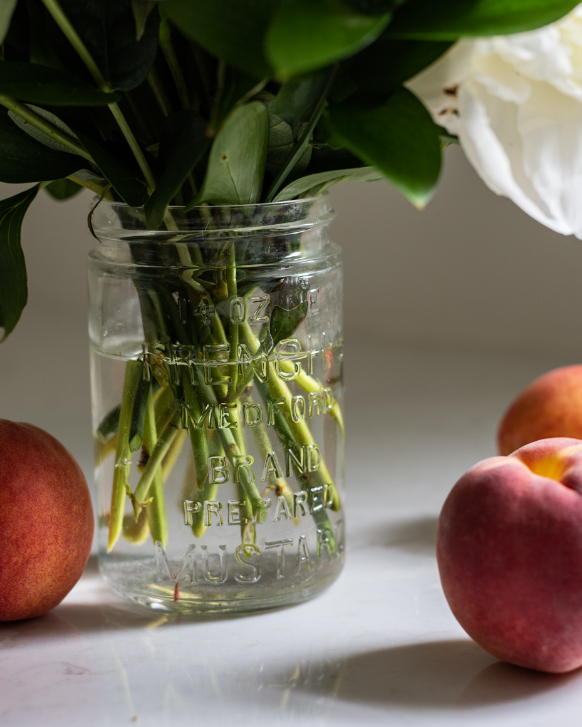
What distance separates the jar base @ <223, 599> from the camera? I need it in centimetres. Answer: 43.3
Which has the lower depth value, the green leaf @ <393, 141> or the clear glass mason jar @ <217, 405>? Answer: green leaf
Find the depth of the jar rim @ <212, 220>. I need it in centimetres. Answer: 41.0
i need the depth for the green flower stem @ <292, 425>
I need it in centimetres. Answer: 43.3
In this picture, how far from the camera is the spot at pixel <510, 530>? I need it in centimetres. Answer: 38.0
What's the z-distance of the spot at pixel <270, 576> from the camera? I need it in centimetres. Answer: 43.8
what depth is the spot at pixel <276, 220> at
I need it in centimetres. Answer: 41.9
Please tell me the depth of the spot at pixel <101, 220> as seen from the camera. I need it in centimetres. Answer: 43.4
